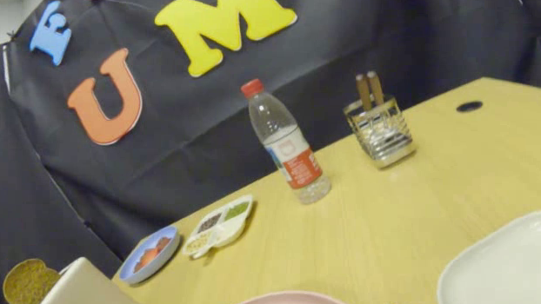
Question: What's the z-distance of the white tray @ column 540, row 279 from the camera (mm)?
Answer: 98 millimeters

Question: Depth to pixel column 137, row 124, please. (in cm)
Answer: 85.8 centimeters

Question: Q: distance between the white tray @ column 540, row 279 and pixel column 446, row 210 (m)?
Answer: 0.144 meters

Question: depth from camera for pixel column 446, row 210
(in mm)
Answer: 240 millimeters

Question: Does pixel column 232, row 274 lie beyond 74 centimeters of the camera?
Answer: No

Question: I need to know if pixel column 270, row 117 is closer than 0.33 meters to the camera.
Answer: No

